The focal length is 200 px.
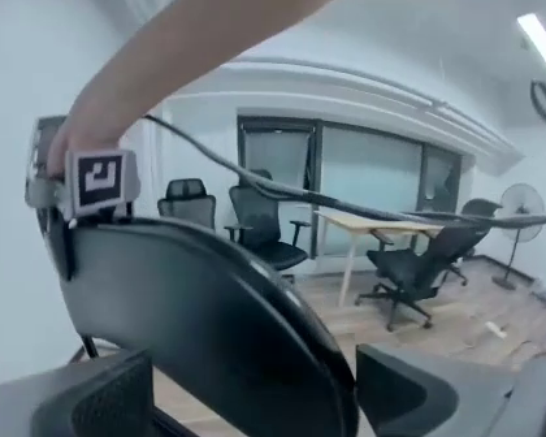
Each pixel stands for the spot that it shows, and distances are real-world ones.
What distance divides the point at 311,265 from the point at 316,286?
49.9 cm

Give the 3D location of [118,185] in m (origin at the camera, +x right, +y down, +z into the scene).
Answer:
(-0.166, -0.043, 0.181)

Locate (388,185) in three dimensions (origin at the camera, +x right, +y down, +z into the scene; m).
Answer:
(1.690, -0.535, 2.724)

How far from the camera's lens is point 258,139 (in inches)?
95.55

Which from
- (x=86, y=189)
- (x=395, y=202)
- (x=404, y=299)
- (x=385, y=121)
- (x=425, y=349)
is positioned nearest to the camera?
(x=86, y=189)

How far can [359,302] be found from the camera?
1.68 metres

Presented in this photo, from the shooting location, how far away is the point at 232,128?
2.03 meters

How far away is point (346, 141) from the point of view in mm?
2518

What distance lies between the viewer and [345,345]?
1165 mm

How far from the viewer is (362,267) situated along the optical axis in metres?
2.54

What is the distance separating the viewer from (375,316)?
1.47 meters

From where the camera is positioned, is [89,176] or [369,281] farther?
[369,281]

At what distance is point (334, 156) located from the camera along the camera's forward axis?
8.282ft

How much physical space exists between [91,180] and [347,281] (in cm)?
180.4

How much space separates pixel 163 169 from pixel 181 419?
199.1cm

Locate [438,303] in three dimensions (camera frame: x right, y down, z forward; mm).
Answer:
(1769, 805, 1587)

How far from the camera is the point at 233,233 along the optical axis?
1.50 metres

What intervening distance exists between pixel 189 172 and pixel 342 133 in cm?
195.6

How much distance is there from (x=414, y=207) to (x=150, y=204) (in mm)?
3679

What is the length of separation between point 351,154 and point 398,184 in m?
0.92

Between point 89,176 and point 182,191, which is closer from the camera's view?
point 89,176

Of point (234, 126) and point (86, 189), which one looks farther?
point (234, 126)

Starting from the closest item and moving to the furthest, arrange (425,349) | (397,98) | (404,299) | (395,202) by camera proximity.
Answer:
(425,349) < (404,299) < (397,98) < (395,202)
